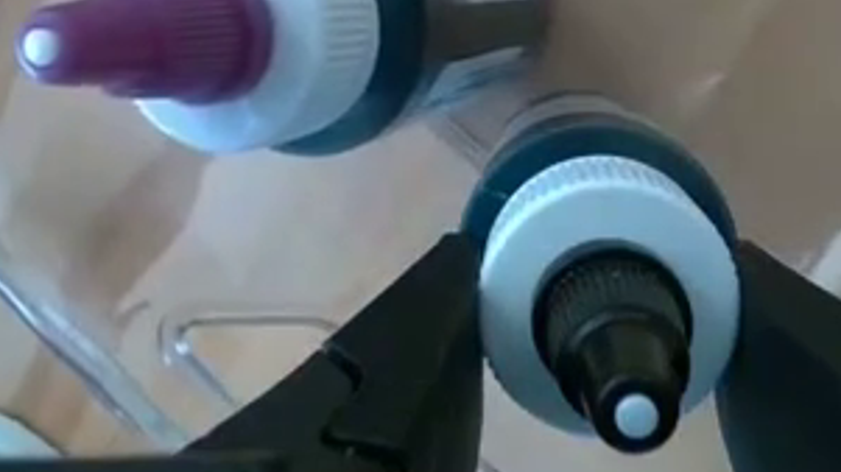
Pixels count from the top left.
Input: Reading the picture as a north-up map, is the purple-capped bottle seen at [264, 62] further north than the white-capped food coloring bottle seen at [607, 291]?
Output: yes
Input: Which way does the white-capped food coloring bottle seen at [607, 291] slide in the picture if it's pulled toward the purple-capped bottle seen at [264, 62], left or right?
Output: left
Input: If a sideways scanning beam hits the purple-capped bottle seen at [264, 62] after the white-capped food coloring bottle seen at [607, 291], is it travelling toward the right or left?
Output: left
